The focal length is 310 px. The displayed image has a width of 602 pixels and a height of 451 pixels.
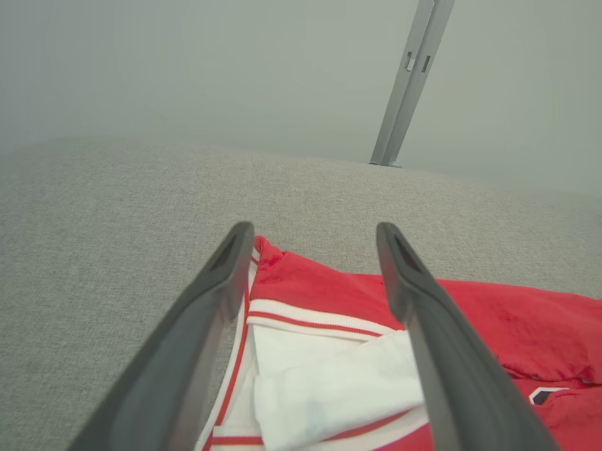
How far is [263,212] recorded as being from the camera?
1.010 feet

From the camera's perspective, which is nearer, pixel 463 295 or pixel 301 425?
pixel 301 425

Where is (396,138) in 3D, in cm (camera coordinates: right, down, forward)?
(21.7, -19.8, 68.8)

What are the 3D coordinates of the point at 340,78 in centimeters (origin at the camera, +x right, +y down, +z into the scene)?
(8.0, -29.7, 60.8)

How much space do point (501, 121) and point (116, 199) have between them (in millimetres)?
767

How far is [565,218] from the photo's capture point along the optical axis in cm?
41.2

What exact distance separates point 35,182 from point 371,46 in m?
0.57

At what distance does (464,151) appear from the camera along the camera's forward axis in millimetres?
719

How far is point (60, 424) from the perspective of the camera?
155 millimetres

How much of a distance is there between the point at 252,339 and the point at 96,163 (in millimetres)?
273

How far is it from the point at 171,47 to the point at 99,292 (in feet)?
1.70

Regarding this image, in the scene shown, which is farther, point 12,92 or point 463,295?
point 12,92

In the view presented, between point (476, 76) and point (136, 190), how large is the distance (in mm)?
667

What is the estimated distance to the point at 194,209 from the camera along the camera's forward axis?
0.968ft

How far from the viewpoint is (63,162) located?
1.069 ft

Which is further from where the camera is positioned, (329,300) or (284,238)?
(284,238)

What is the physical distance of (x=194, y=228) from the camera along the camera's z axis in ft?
0.90

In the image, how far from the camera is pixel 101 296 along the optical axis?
211mm

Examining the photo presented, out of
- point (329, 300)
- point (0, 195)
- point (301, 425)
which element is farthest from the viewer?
point (0, 195)

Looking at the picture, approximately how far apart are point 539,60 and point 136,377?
2.715ft

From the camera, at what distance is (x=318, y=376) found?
17.5 centimetres

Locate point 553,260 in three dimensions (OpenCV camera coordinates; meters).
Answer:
(0.278, 0.039, 0.326)

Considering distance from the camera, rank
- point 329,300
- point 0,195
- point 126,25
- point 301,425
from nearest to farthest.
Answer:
point 301,425 → point 329,300 → point 0,195 → point 126,25
